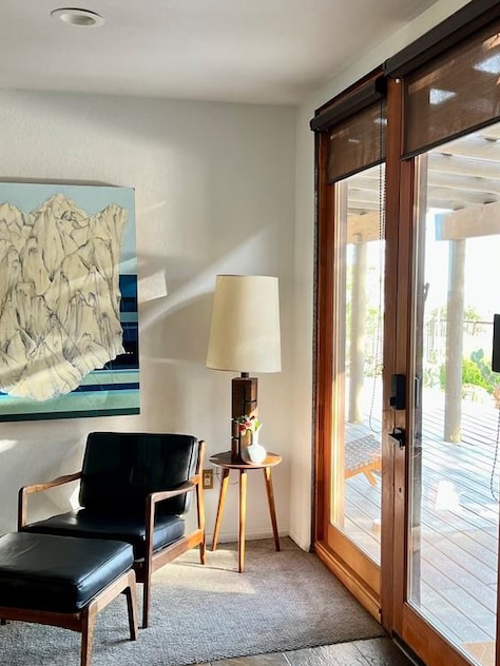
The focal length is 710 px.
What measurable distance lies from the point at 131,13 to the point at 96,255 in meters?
1.47

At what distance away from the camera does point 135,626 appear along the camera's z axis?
298 cm

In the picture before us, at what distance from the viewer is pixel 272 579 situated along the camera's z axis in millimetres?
3569

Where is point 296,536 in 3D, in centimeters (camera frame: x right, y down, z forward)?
(27, 119, 410)

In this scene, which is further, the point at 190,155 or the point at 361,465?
the point at 190,155

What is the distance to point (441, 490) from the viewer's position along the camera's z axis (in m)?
2.62

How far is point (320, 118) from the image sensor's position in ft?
11.8

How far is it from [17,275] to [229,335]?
1.17 meters

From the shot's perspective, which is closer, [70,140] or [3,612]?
[3,612]

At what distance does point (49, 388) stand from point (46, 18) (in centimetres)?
187

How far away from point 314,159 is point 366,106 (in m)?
0.64

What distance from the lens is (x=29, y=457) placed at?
3843mm

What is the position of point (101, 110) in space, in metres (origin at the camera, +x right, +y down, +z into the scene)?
(-0.80, -1.20, 3.86)

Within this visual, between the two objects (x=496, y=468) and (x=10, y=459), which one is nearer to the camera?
(x=496, y=468)

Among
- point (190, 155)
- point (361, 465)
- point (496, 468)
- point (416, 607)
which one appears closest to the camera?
point (496, 468)

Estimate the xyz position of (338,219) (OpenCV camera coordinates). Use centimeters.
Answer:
(45, -58, 365)

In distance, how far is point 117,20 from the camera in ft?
8.95

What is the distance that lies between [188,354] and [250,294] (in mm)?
610

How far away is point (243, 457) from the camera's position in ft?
12.3

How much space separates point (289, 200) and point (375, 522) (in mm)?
1912

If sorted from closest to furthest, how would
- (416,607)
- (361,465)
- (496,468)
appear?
(496,468)
(416,607)
(361,465)

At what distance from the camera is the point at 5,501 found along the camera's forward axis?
3.82 metres

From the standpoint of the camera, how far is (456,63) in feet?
8.02
